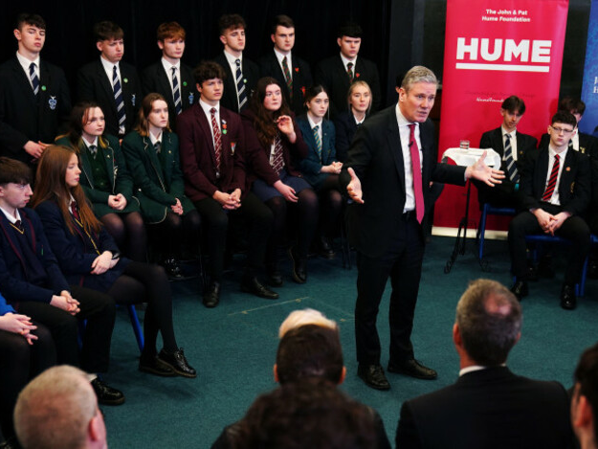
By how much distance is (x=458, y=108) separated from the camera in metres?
6.72

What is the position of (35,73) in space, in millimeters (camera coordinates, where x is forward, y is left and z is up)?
(5059, 1889, 1085)

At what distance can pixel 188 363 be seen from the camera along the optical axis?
13.2 ft

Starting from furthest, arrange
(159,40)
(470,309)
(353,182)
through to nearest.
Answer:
(159,40) > (353,182) > (470,309)

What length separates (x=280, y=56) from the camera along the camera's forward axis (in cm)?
628

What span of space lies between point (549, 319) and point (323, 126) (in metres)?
2.40

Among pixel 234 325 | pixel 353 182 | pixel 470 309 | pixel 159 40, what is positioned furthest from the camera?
pixel 159 40

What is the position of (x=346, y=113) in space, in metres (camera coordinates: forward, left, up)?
(6.12, -0.42, 0.97)

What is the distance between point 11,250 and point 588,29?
218 inches

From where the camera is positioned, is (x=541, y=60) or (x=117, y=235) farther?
(x=541, y=60)

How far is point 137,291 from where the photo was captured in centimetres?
392

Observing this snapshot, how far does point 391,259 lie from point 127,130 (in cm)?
270

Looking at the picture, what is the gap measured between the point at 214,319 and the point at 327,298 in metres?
0.90

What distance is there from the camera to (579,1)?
6.57 m

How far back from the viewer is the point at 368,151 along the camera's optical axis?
12.0 feet

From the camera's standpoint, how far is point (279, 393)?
1205 millimetres

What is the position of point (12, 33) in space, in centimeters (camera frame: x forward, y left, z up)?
(521, 211, 141)

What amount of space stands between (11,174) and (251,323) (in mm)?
1886

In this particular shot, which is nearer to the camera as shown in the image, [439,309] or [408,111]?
[408,111]

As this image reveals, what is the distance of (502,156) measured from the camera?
631 cm

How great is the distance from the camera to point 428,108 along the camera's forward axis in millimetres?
3583

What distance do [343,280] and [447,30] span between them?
2692 millimetres

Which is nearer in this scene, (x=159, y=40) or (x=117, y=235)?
(x=117, y=235)
